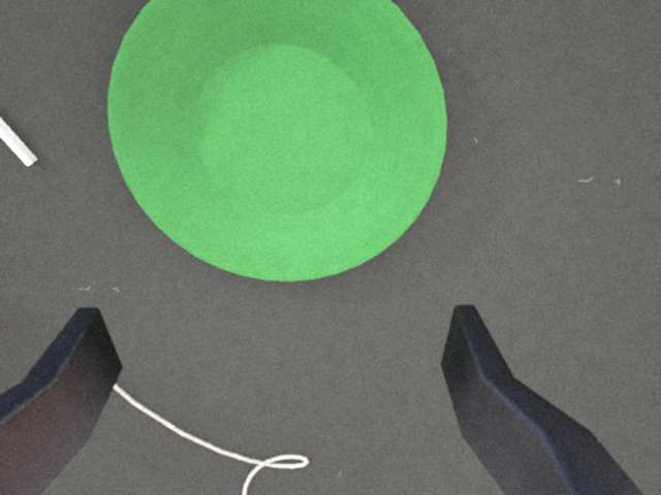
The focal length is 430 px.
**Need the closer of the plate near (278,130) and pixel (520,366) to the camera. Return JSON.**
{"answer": "plate near (278,130)"}

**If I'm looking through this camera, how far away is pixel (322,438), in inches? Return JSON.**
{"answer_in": 14.6}

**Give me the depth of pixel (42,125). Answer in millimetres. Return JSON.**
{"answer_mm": 216}

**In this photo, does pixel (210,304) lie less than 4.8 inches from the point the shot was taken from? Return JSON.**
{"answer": false}

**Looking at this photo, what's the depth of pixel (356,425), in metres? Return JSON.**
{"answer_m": 0.361}

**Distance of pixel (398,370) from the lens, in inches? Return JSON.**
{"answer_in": 12.8}

